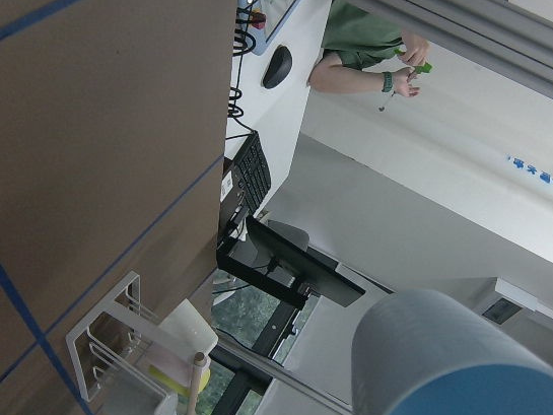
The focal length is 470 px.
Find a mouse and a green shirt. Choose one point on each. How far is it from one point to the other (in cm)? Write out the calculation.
Mouse: pixel (280, 62), depth ≈ 111.1 cm
Green shirt: pixel (363, 39), depth ≈ 145.1 cm
Difference in the image plane ≈ 28.0 cm
Depth difference = 145.1 - 111.1 = 34.0 cm
Distance = √(difference in the image plane² + depth difference²) = √(28.0² + 34.0²) = 44.0 cm
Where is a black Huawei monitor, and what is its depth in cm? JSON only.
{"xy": [312, 272], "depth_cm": 113.6}
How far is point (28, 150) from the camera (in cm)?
40.8
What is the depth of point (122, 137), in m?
0.528
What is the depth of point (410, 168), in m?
2.502
